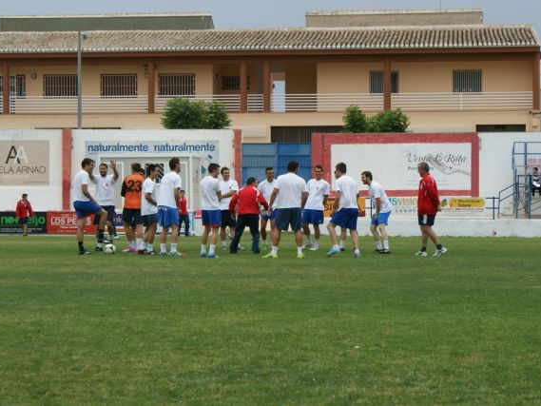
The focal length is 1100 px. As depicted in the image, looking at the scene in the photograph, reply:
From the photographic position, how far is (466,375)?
800 cm

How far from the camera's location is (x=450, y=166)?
40.2m

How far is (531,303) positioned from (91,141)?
2980 cm

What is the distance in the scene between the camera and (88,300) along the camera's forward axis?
1225 cm

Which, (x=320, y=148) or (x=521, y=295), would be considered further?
(x=320, y=148)

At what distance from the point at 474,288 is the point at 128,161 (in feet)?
88.4

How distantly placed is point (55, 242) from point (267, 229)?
10513 mm

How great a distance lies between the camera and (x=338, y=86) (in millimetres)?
52897

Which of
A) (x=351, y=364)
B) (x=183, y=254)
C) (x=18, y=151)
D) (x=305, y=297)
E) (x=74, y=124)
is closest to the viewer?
(x=351, y=364)

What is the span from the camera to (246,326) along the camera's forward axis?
1025 centimetres

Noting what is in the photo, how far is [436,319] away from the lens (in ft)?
35.0

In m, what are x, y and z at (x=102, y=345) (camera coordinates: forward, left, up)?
(9.18, 1.40, -1.19)

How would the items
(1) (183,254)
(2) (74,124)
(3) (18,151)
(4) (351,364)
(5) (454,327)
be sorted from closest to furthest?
(4) (351,364)
(5) (454,327)
(1) (183,254)
(3) (18,151)
(2) (74,124)

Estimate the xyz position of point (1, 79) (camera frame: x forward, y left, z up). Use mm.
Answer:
(54916, 13386, 6149)

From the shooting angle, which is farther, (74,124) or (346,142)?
(74,124)

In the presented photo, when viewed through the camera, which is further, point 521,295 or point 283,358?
point 521,295

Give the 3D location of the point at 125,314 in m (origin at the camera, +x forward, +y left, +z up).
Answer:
(11.11, 1.47, -1.12)

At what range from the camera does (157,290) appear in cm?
1340

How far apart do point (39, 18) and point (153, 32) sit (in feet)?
27.1

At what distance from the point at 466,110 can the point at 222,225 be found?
30310mm

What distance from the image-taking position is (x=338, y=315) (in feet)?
36.3

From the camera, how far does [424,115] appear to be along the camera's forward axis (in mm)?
50823

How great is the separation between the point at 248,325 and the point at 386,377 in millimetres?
2570
